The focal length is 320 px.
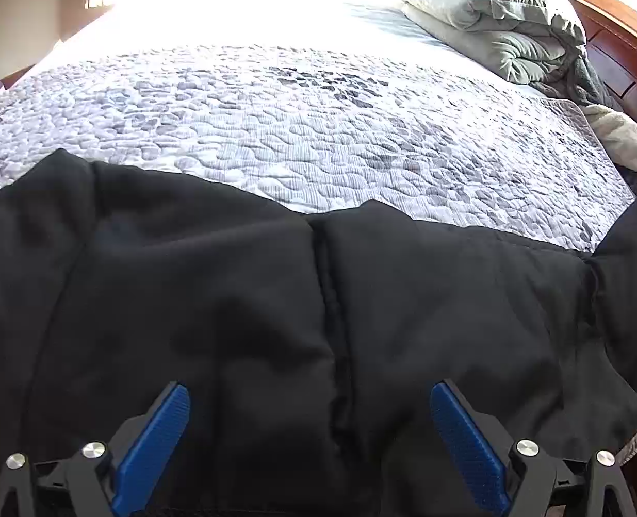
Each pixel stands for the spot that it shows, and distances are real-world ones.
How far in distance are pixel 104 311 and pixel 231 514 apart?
10.3 cm

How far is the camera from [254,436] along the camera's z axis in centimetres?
10.4

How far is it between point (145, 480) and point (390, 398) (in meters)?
0.10

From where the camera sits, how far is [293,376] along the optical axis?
12.0 centimetres

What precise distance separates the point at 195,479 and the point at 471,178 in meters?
0.36

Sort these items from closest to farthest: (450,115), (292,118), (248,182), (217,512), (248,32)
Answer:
(217,512) → (248,182) → (292,118) → (450,115) → (248,32)

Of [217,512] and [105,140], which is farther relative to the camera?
[105,140]

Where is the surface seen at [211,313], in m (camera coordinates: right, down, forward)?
(-0.045, 0.023, 0.127)

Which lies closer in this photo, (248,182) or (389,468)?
(389,468)

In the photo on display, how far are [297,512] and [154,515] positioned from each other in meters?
0.06

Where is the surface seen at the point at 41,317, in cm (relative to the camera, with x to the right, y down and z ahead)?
(-13.2, 2.4, 10.6)

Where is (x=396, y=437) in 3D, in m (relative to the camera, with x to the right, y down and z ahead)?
(0.034, 0.074, 0.114)

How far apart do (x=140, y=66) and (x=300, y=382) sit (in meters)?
0.57

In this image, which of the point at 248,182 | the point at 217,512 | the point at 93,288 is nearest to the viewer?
the point at 217,512

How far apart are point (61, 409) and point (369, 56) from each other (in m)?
0.73

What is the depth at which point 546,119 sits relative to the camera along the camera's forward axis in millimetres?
589

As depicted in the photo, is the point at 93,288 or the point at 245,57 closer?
the point at 93,288

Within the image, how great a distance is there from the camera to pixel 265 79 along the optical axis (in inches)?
16.05

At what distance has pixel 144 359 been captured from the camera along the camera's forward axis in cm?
11.3

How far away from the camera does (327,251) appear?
16.1 cm

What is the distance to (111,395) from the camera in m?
0.10

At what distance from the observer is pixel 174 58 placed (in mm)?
444

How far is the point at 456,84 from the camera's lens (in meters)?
0.57
